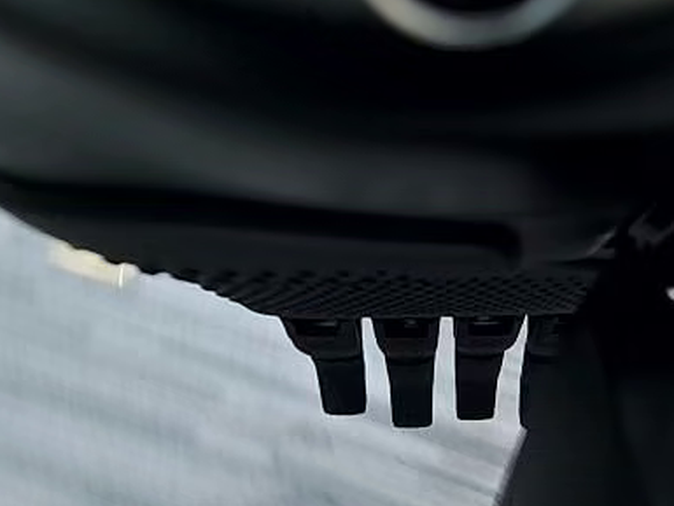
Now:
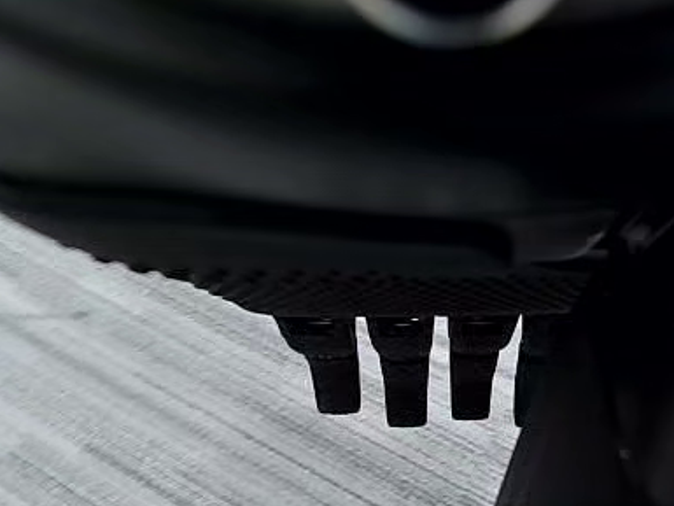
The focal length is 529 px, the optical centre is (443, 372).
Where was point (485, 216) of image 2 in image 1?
on the gripper
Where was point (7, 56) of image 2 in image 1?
on the gripper
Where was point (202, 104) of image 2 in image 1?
on the gripper
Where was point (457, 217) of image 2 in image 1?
on the gripper
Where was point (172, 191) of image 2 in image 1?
on the gripper
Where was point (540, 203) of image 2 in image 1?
on the gripper
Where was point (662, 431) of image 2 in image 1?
on the gripper
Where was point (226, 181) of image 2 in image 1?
on the gripper
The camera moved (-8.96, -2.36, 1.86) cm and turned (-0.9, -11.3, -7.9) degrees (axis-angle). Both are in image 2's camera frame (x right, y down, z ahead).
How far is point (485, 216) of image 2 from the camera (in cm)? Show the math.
In image 1: it moves with the camera, so can't triangulate
Estimated depth ~ 6.3 cm
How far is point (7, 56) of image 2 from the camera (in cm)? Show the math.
In image 1: it moves with the camera, so can't triangulate
Estimated depth ~ 4.8 cm
